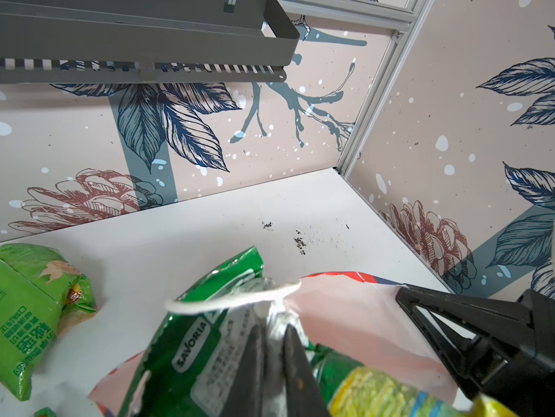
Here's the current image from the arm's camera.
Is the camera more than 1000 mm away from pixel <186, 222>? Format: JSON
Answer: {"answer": false}
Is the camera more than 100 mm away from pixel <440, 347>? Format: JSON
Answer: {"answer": true}
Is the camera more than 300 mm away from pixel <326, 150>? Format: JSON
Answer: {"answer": true}
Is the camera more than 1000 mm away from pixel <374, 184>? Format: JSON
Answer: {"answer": false}
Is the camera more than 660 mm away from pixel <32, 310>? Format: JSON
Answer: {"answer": false}
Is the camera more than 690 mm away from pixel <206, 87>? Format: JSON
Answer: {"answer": false}
